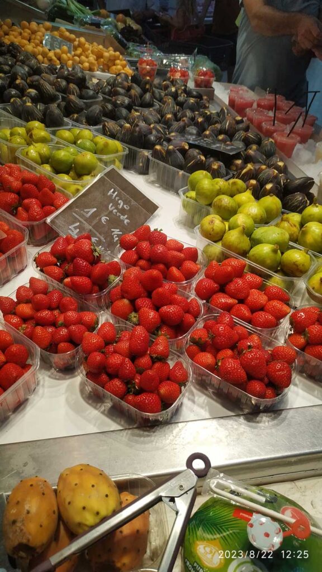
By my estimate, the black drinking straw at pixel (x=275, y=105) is 123 cm from the camera.
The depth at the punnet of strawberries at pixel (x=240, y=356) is 69 cm.
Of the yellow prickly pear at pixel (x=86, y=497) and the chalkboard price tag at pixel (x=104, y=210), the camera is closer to the yellow prickly pear.
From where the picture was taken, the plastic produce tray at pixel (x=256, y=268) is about 86 cm away.
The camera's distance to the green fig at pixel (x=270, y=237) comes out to 88 cm.
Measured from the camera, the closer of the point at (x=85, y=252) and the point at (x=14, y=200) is the point at (x=85, y=252).
